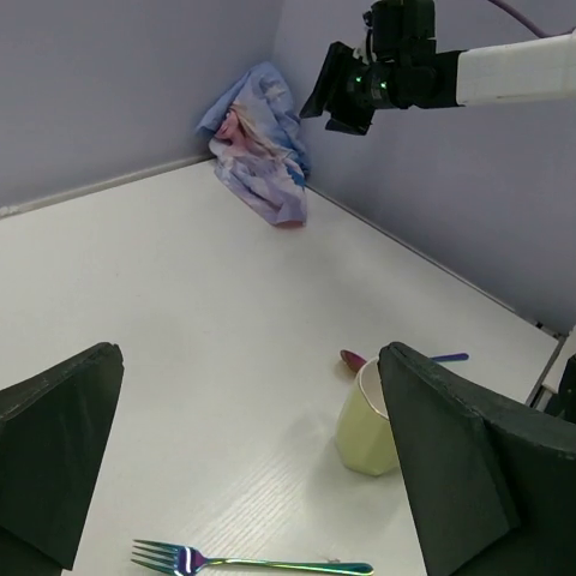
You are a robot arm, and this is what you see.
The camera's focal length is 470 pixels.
Operator: The gripper needs to line up with the fork at (x=171, y=558); what side-to-side move does that take?
Robot: left: 75 mm
Operator: What's the z-distance of the fork at (x=171, y=558) from the camera?
Robot: 386 mm
